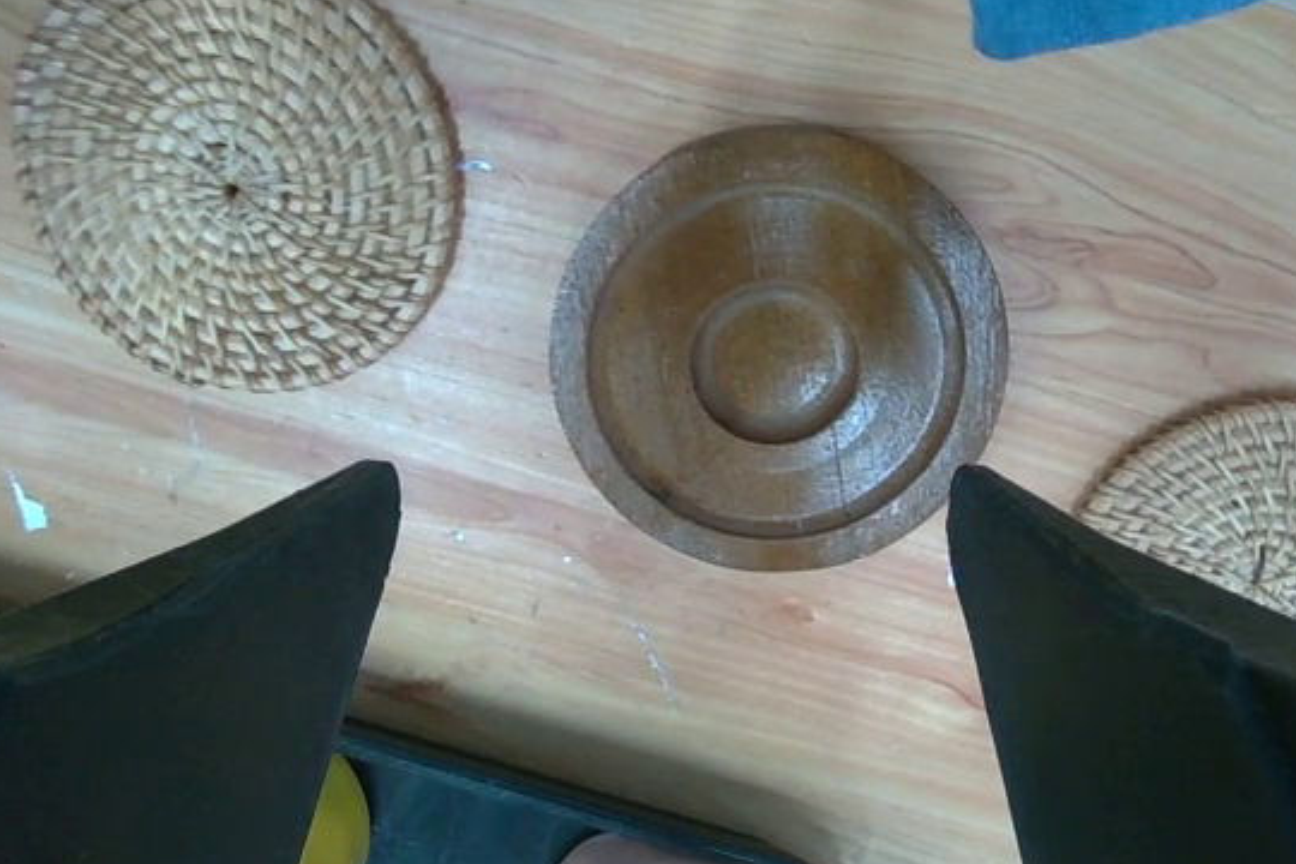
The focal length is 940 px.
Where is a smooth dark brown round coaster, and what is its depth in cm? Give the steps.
Pixel: (781, 332)
Opposite edges: (645, 528), (909, 171)
Size in the image = √((909 - 645)² + (528 - 171)²) = 444 px
Actual size ≈ 10.8 cm
Depth = focal length · actual size / size in the image = 940 · 10.8 / 444 = 22.9 cm
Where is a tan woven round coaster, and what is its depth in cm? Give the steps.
Pixel: (238, 152)
Opposite edges: (18, 164), (454, 164)
Size in the image = 454 - 18 = 436 px
Actual size ≈ 11.0 cm
Depth = focal length · actual size / size in the image = 940 · 11.0 / 436 = 23.7 cm
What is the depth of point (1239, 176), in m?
0.217
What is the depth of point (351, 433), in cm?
24.4
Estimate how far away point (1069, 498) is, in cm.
24.1
